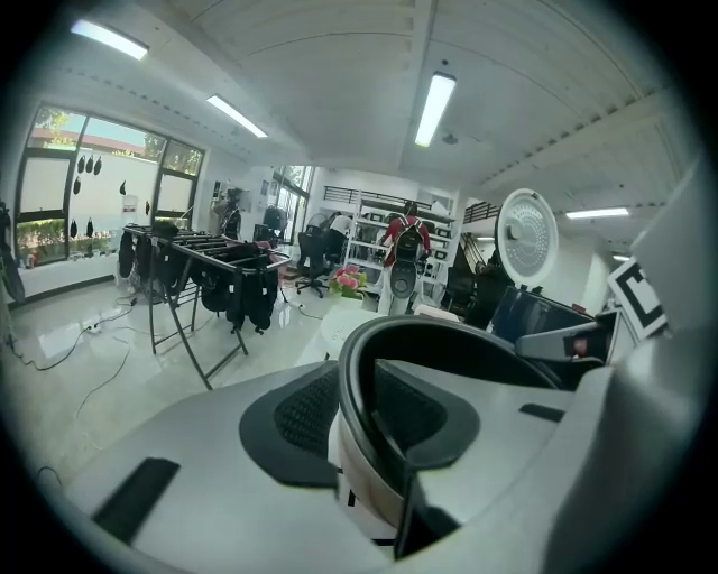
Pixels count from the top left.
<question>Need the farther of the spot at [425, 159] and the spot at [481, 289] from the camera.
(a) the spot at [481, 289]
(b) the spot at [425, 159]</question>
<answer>(b)</answer>
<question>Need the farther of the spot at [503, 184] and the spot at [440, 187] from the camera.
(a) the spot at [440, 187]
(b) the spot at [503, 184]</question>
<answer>(a)</answer>
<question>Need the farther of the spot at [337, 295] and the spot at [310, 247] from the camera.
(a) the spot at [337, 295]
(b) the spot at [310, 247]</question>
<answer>(b)</answer>
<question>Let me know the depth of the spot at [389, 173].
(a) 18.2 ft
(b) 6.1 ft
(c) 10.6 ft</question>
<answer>(c)</answer>
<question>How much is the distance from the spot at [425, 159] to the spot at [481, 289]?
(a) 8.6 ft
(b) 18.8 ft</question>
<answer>(a)</answer>
